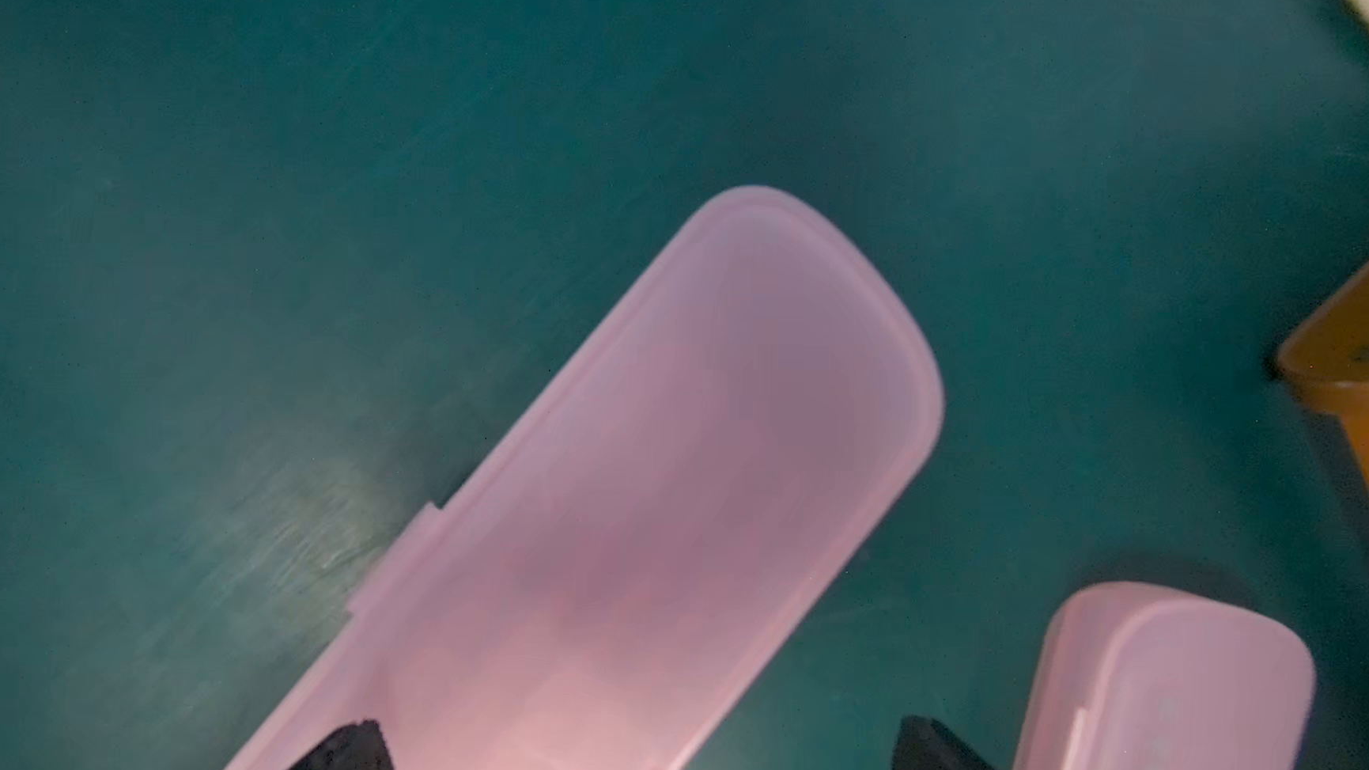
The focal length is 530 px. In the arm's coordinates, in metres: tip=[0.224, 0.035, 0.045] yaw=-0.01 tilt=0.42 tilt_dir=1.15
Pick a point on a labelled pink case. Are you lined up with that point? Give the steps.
Labelled pink case: at (575, 611)
Where the gripper would land: (617, 645)
Gap right in the picture ≈ -0.010 m
Gap up in the picture ≈ 0.009 m
Picture right, in the arm's axes = (cos(yaw), sin(yaw)) = (cos(-0.01), sin(-0.01)) = (1.000, -0.010)
Picture up, in the arm's axes = (-sin(yaw), cos(yaw)) = (0.010, 1.000)
Move = gap right × picture right + gap up × picture up = -0.010 × (1.000, -0.010) + 0.009 × (0.010, 1.000) = (-0.010, 0.009) m
Goal = tip + move = (0.224, 0.035) + (-0.010, 0.009) = (0.214, 0.044) m
Length of the move = √((-0.010)² + 0.009²) = 0.013 m
Lined up (within 0.02 m)? 0.013 < 0.02, so yes
